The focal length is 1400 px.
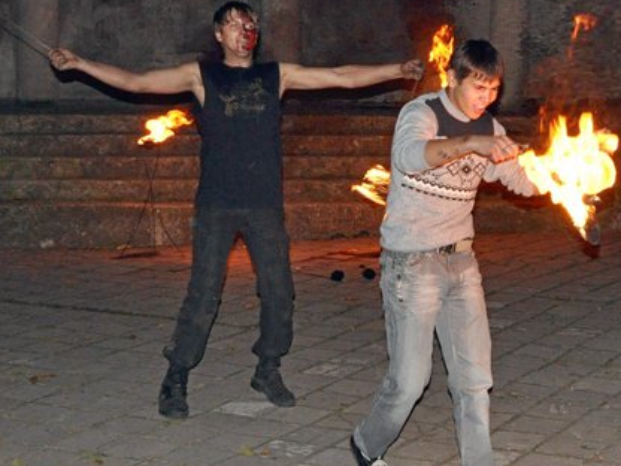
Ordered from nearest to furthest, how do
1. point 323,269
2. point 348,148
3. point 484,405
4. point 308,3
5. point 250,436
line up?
point 484,405 < point 250,436 < point 323,269 < point 348,148 < point 308,3

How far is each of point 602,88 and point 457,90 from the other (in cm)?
1315

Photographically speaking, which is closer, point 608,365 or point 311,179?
point 608,365

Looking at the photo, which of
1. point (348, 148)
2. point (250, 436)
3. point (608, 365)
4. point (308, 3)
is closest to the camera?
point (250, 436)

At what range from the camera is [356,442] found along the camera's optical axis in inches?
272

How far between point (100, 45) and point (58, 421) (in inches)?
428

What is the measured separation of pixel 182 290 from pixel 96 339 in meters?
1.94

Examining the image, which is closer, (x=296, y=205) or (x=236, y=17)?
(x=236, y=17)

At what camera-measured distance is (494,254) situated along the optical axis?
44.7ft

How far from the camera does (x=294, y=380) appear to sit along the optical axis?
9.05 m

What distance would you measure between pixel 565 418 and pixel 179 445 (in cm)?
224

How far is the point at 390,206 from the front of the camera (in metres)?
6.62

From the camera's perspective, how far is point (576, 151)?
6.88 meters

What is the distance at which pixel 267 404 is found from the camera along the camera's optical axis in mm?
8472

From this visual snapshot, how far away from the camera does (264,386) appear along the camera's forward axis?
27.7 feet

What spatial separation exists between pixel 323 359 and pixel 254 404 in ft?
4.00

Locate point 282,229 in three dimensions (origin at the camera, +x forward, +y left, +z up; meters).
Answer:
(8.06, 0.16, 0.02)

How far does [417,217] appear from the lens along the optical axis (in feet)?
21.2

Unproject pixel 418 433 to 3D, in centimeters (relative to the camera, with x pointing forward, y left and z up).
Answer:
(788, -60, -112)

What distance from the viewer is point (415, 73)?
7877mm

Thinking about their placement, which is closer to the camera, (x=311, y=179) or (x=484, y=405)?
(x=484, y=405)

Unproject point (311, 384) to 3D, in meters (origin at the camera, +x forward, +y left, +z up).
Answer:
(8.94, 0.00, -0.96)

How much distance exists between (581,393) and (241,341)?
2594 mm
